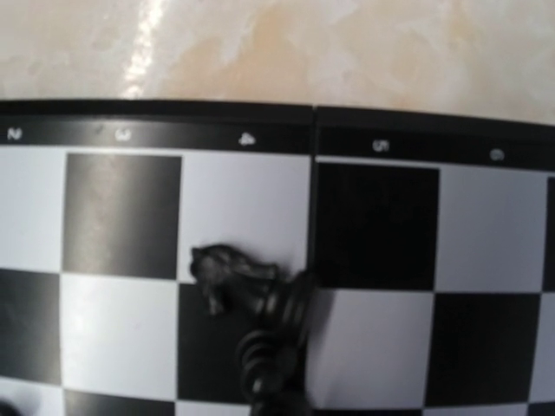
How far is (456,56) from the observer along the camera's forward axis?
12.5 cm

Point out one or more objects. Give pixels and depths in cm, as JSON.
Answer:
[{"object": "black knight", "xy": [233, 276], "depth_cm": 10.0}, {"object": "board", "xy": [374, 228], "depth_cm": 10.8}]

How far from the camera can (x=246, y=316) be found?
0.11m

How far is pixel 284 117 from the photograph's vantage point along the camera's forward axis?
0.11m

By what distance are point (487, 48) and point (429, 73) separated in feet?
0.07

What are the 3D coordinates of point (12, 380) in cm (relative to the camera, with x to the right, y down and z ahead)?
(-7.3, 4.8, 10.8)

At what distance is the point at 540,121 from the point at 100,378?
0.15 meters

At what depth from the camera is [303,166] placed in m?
0.11

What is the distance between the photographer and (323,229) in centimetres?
10.8

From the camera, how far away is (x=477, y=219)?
0.11 meters

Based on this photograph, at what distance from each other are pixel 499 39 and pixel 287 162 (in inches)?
3.19

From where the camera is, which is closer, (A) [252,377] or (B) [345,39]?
(A) [252,377]

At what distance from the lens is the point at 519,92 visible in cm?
12.4

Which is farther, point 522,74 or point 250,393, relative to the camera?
point 522,74

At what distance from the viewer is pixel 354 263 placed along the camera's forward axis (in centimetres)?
10.8

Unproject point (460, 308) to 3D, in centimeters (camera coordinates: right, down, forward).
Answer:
(4.8, 2.6, 10.8)

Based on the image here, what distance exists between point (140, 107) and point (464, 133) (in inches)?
3.29
